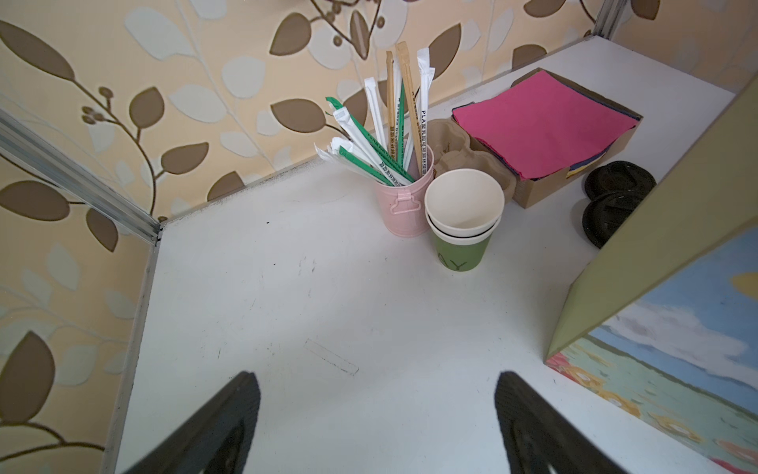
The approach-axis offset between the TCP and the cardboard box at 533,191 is three hundred sixteen millimetres.
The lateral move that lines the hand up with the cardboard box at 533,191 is two hundred thirty-five millimetres to the right.
